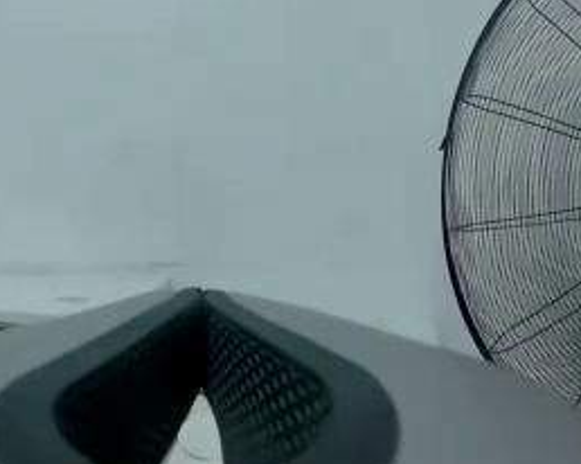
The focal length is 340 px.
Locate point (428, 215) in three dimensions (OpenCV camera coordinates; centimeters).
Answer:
(26.0, -2.4, 65.0)

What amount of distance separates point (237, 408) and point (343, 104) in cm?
60.9

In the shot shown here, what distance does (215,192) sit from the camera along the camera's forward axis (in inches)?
23.92

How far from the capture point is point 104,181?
1.922 ft

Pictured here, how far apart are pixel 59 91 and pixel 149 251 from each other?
0.398 metres

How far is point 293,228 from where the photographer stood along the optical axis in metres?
0.625

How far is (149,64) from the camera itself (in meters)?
0.582

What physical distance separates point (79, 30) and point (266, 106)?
1.531 ft

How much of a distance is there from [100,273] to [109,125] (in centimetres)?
29.5

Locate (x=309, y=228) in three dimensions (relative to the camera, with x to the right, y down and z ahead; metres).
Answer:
(0.034, -0.006, 0.628)

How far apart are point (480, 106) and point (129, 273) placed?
2.129 feet

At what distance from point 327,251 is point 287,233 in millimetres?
79

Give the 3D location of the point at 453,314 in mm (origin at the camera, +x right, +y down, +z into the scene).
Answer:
(308, 163, 662)

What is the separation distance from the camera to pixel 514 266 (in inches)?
19.61

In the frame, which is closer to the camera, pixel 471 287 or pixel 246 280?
pixel 471 287

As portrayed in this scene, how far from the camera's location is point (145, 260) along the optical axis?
1.971 feet

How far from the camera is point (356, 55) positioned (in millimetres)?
624

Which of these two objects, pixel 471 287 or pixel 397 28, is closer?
pixel 471 287

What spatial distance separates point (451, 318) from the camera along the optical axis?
2.171 ft

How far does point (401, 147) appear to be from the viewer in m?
0.640
